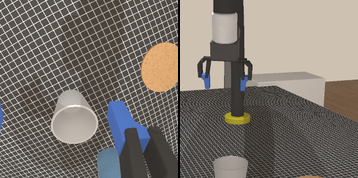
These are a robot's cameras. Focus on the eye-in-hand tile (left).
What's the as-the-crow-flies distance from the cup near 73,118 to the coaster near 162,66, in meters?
0.198 m

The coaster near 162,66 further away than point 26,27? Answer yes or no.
yes

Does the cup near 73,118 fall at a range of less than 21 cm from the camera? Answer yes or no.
no

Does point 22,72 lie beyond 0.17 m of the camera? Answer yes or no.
yes

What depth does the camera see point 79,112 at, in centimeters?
36.0 cm

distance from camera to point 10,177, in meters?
0.421 m

